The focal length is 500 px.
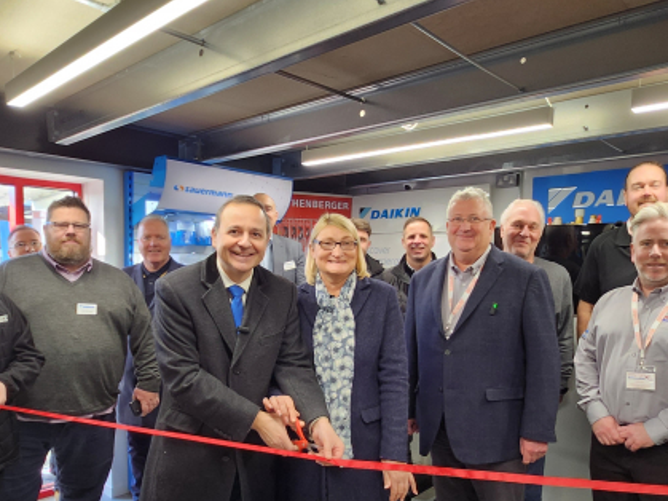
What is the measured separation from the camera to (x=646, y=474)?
2111mm

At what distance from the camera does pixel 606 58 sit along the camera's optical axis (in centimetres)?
329

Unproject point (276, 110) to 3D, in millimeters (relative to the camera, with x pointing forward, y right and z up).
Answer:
(4823, -534, 1253)

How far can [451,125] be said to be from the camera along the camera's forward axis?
527cm

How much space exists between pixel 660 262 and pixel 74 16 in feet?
10.8

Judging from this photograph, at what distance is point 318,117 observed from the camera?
4984mm

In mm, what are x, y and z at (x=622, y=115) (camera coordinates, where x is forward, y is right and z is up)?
(4840, 2654, 1200)

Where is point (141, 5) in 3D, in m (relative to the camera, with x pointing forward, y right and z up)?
(2.31, -0.84, 1.04)

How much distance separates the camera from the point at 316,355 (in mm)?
1996

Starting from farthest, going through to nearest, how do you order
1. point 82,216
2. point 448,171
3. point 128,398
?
point 448,171 > point 128,398 > point 82,216

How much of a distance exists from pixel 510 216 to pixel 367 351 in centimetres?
160

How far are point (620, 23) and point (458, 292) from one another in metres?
1.97

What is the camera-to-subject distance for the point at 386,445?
6.25 feet

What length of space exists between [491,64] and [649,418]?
8.37 ft

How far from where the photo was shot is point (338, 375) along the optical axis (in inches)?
76.1

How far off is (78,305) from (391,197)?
20.9ft

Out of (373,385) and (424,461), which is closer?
(373,385)

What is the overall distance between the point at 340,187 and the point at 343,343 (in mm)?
6872

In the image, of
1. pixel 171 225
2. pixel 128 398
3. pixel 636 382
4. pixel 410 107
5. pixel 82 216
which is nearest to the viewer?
pixel 636 382

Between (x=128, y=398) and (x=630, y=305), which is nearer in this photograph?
(x=630, y=305)

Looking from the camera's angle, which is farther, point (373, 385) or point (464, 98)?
point (464, 98)

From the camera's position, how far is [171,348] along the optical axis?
1.80 m

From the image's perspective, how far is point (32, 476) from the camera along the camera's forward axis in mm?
2553
